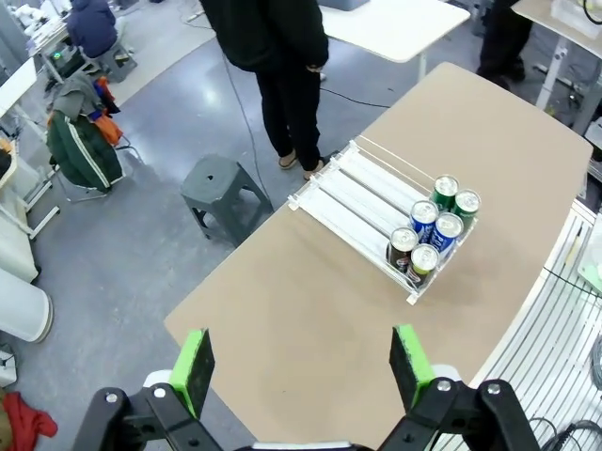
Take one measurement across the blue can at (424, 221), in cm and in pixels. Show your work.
Real size: about 4.6 cm
Edge pixels: (410, 221), (435, 221)
Apparent size = 435 - 410 = 25 px
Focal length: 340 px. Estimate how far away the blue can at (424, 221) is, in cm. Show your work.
Distance from the camera = focal length * real size / apparent size = 340 * 4.6 / 25 = 62.6 cm
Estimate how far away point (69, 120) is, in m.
1.636
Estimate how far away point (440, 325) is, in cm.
63.5
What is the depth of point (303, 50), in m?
1.111
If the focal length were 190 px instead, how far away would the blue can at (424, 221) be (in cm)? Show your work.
Distance from the camera = focal length * real size / apparent size = 190 * 4.6 / 25 = 35.0 cm
